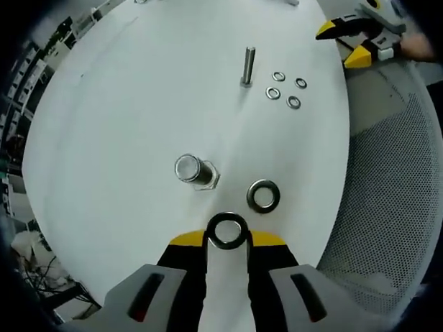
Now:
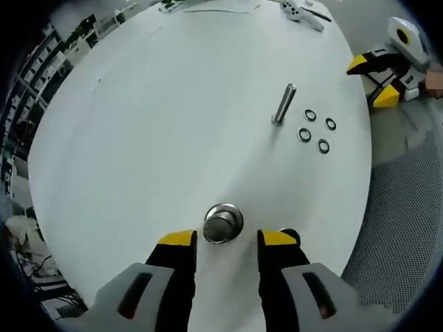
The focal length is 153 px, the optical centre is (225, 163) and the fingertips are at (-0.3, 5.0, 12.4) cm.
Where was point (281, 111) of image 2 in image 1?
[247, 72]
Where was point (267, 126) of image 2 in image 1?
[236, 89]
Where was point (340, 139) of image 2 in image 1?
[312, 97]
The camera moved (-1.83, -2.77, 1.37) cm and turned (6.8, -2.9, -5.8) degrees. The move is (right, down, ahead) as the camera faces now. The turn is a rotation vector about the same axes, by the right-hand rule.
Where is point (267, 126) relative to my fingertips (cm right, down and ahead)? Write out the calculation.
In image 1: (236, 89)
Lens distortion: small
Corrected for the turn = (236, 89) rotated by (-6.8, 2.9, 5.8) degrees = (249, 112)
Disparity in x = 249 − 267 = -18 px
Pixels from centre = 249 − 225 = 24 px
Depth = (focal length × move right − pixels from centre × move ahead) ÷ disparity = (153 × (-1.83) − 24 × 1.37) ÷ (-18) = (-279.99 − 32.88) ÷ (-18) = -312.87 ÷ (-18) = 17.4 cm
Right of the camera ≈ 5.0 cm
Down from the camera ≈ -4.5 cm
Offset = (right, down, depth) − fingertips = (5.0, -4.5, 17.4) − (-0.3, 5.0, 12.4) = (5.3, -9.5, 5.0) cm
Between the fingers? no
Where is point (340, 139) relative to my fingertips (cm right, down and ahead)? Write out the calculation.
In image 1: (312, 97)
Lens distortion: too large to triangulate
Estimated depth ≈ 16.5 cm
Right of the camera ≈ 16.0 cm
Down from the camera ≈ -3.3 cm
Offset = (right, down, depth) − fingertips = (16.0, -3.3, 16.5) − (-0.3, 5.0, 12.4) = (16.3, -8.3, 4.1) cm
Between the fingers? no
